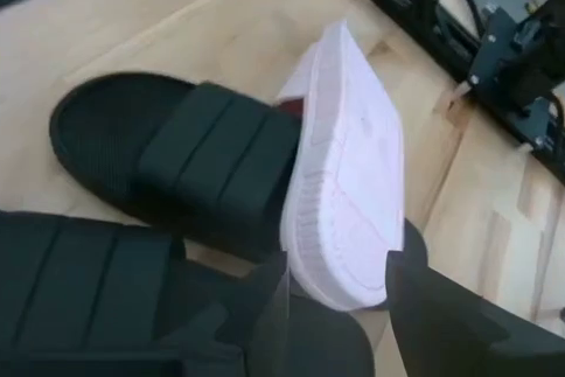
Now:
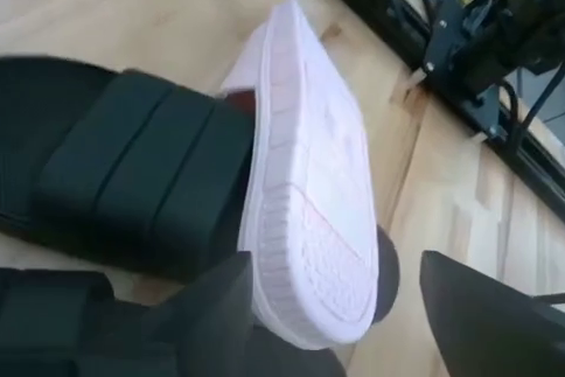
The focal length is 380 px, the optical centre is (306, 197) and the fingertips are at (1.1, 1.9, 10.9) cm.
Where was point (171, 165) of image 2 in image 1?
[232, 158]
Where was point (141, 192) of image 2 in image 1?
[209, 178]
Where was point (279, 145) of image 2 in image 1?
[319, 142]
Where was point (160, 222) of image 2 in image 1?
[223, 201]
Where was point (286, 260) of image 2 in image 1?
[317, 229]
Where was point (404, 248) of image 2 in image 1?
[437, 244]
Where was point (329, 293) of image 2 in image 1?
[354, 260]
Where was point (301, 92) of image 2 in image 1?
[341, 100]
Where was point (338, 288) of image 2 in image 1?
[362, 260]
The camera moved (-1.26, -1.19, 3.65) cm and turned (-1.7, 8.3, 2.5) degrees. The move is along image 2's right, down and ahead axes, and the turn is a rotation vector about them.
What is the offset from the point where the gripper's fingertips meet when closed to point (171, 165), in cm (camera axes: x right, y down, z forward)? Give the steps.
In image 1: (232, 158)
Lens distortion: small
Without the rotation = (232, 158) rotated by (1.7, -8.3, -2.5) degrees = (170, 149)
Disparity in y = 149 − 165 = -16 px
Pixels from centre = 149 − 197 = -48 px
Depth = (focal length × move down − pixels from centre × move ahead) ÷ disparity = (380 × (-1.19) − (-48) × 3.65) ÷ (-16) = (-452.2 − (-175.2)) ÷ (-16) = -277 ÷ (-16) = 17.3 cm
Right of the camera = (x − centre x) × depth ÷ focal length = (171 − 306) × 17.3 ÷ 380 = -6.1 cm
Down from the camera = (y − centre y) × depth ÷ focal length = (165 − 197) × 17.3 ÷ 380 = -1.5 cm
From the fingertips = (right, down, depth) − fingertips = (-6.1, -1.5, 17.3) − (1.1, 1.9, 10.9) = (-7.2, -3.4, 6.4) cm
Would closing now pinch that exact spot? no
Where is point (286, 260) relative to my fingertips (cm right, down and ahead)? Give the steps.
In image 1: (317, 229)
Lens distortion: small
Without the rotation = (317, 229) rotated by (1.7, -8.3, -2.5) degrees = (263, 219)
Disparity in y = 219 − 260 = -41 px
Pixels from centre = 219 − 197 = 22 px
Depth = (focal length × move down − pixels from centre × move ahead) ÷ disparity = (380 × (-1.19) − 22 × 3.65) ÷ (-41) = (-452.2 − 80.3) ÷ (-41) = -532.5 ÷ (-41) = 13.0 cm
Right of the camera = (x − centre x) × depth ÷ focal length = (286 − 306) × 13.0 ÷ 380 = -0.7 cm
Down from the camera = (y − centre y) × depth ÷ focal length = (260 − 197) × 13.0 ÷ 380 = 2.2 cm
From the fingertips = (right, down, depth) − fingertips = (-0.7, 2.2, 13.0) − (1.1, 1.9, 10.9) = (-1.8, 0.3, 2.1) cm
Would closing now pinch that exact spot? no
